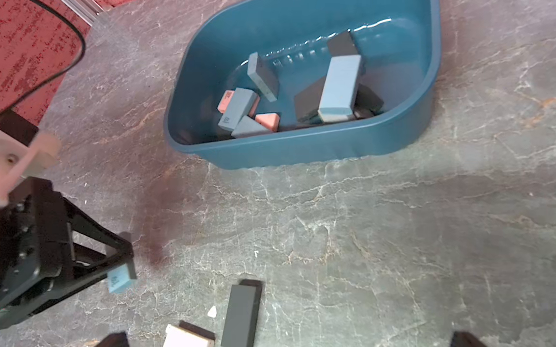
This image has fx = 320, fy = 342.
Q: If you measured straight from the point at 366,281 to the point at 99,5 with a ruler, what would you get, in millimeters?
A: 812 mm.
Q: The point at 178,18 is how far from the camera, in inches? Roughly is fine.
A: 21 in.
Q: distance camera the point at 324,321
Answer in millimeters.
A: 235 mm.
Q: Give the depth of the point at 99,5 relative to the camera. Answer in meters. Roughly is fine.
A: 0.74 m.
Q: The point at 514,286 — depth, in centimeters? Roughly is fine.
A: 19 cm.
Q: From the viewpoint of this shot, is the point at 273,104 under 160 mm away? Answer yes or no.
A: No.
